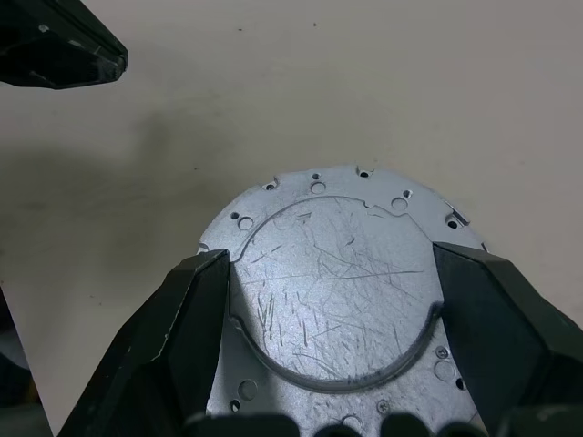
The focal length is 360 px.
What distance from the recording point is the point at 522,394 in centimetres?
6.7

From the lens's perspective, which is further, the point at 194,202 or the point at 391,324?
the point at 194,202

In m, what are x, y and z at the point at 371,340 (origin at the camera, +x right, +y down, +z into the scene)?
(0.021, 0.031, 0.091)

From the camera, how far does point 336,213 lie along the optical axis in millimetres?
108

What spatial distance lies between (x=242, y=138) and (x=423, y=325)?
111 millimetres

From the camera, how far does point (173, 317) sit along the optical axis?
66 mm

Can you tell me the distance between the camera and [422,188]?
0.110 metres

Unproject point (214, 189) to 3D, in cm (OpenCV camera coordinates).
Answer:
(-3.2, -1.3, 15.4)

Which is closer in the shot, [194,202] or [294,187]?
[294,187]

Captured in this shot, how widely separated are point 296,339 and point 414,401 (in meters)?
0.032

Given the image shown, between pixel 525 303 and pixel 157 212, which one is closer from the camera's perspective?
pixel 525 303

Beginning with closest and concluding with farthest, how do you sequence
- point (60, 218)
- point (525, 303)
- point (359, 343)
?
point (525, 303)
point (359, 343)
point (60, 218)

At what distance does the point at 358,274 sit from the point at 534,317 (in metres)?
0.043

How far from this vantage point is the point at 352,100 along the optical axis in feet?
0.563

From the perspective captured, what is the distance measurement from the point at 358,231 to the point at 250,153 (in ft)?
0.248

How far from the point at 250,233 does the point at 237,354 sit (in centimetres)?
3.4

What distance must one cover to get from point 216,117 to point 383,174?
9.1cm

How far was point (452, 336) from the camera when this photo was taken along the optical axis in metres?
0.089

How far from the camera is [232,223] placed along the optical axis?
0.109 meters

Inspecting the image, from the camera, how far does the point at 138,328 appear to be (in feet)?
0.211

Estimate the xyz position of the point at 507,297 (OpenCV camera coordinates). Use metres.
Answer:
(0.042, 0.015, 0.068)

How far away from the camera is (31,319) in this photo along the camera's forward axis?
13.0 centimetres

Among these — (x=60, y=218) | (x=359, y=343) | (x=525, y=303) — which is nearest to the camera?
(x=525, y=303)
